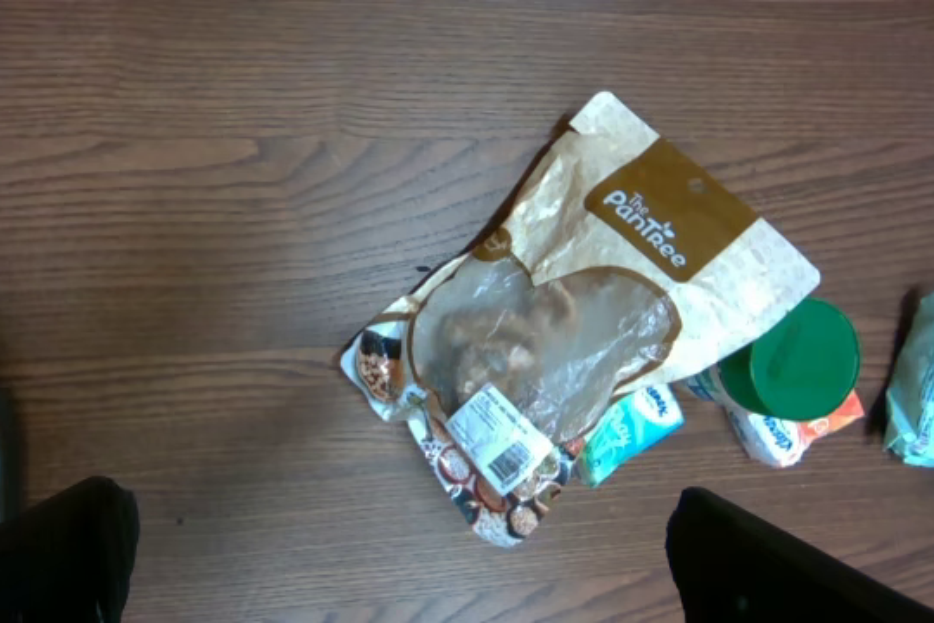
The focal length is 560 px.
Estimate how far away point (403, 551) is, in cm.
34.4
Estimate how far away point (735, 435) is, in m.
0.377
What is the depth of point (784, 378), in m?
0.287
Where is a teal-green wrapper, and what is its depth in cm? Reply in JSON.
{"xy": [640, 421], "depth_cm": 33.3}
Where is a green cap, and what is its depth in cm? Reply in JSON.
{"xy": [789, 374], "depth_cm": 28.7}
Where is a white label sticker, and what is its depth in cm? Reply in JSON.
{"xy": [505, 447], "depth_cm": 29.1}
